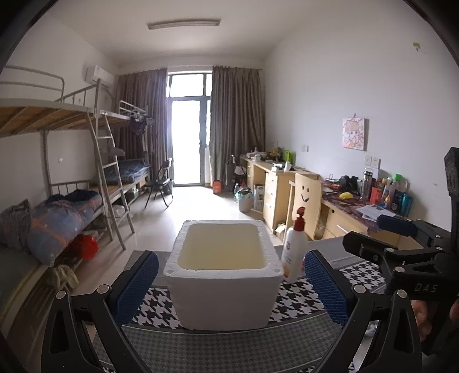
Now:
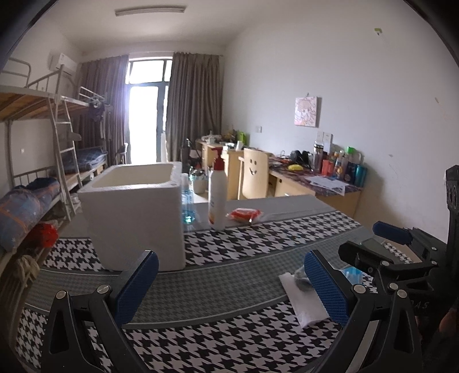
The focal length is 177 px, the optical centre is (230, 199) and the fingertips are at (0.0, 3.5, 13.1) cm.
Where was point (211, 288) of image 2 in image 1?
[290, 344]
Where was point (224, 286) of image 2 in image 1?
[300, 341]
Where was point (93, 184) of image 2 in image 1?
[178, 258]
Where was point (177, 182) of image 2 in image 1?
[279, 266]
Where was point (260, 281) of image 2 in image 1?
[328, 335]
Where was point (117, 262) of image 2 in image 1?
[200, 324]
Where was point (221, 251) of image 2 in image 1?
[295, 306]
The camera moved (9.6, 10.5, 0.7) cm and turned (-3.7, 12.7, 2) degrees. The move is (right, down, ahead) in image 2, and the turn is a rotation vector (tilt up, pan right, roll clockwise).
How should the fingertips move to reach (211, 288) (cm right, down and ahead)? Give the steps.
In image 1: (290, 344)
Lens distortion: too large to triangulate
Depth by eye ≈ 26.6 cm
Right of the camera ≈ -3.2 cm
Down from the camera ≈ 14.6 cm
Offset = (right, down, depth) − fingertips = (-3.2, 14.6, 26.6) − (0.0, 3.5, 13.1) = (-3.2, 11.1, 13.5) cm
If I closed now, would that point be between the fingertips? no
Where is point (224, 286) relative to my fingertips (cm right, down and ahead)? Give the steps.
In image 1: (300, 341)
Lens distortion: too large to triangulate
Depth by eye ≈ 27.2 cm
Right of the camera ≈ -1.0 cm
Down from the camera ≈ 14.5 cm
Offset = (right, down, depth) − fingertips = (-1.0, 14.5, 27.2) − (0.0, 3.5, 13.1) = (-1.0, 11.0, 14.1) cm
If I closed now, would that point be between the fingertips? no
